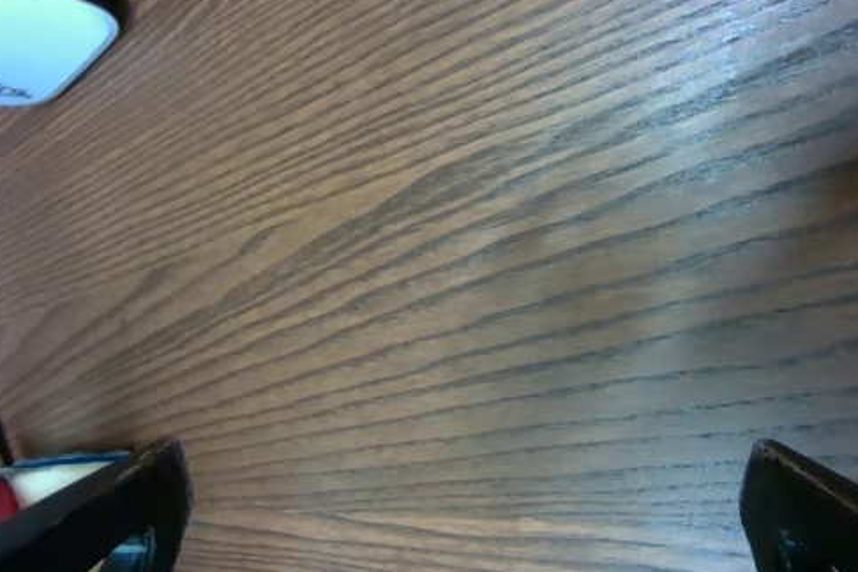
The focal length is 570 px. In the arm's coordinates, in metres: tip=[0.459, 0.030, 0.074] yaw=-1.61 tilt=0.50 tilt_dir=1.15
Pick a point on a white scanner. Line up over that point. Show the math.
White scanner: pixel (11, 25)
Where the gripper would land: (590, 321)
Offset right in the image ≈ -0.211 m
Offset up in the image ≈ 0.088 m
Image right, in the arm's axes = (cos(yaw), sin(yaw)) = (cos(-1.61), sin(-1.61)) = (-0.039, -0.999)
Image up, in the arm's axes = (-sin(yaw), cos(yaw)) = (0.999, -0.039)
Move = offset right · image right + offset up · image up = -0.211 · (-0.039, -0.999) + 0.088 · (0.999, -0.039) = (0.096, 0.207) m
Target = tip + move = (0.459, 0.030) + (0.096, 0.207) = (0.555, 0.237) m
Length of the move = √(0.096² + 0.207²) = 0.228 m
Lined up already (within 0.02 m)? 0.228 ≥ 0.02, so no
